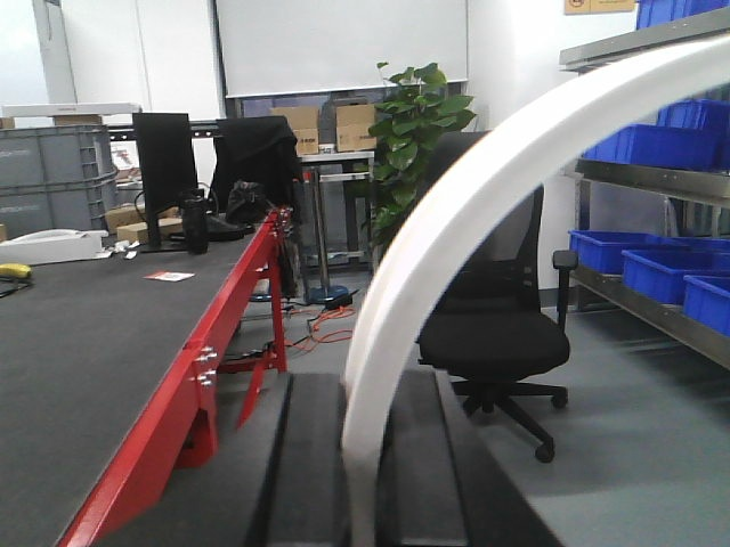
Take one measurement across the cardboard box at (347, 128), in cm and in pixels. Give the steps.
Real size ≈ 20.1 cm
Opposite edges: (337, 128), (368, 128)
Apparent size = 368 − 337 = 31 px
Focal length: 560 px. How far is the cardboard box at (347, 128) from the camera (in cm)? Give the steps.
Distance from the camera = focal length × real size / apparent size = 560 × 20.1 / 31 = 363.1 cm
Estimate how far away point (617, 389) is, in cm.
233.8
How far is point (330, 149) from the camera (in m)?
3.732
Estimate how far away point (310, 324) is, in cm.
326.3
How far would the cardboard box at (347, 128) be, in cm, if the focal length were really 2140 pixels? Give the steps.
Distance from the camera = focal length × real size / apparent size = 2140 × 20.1 / 31 = 1387.5 cm
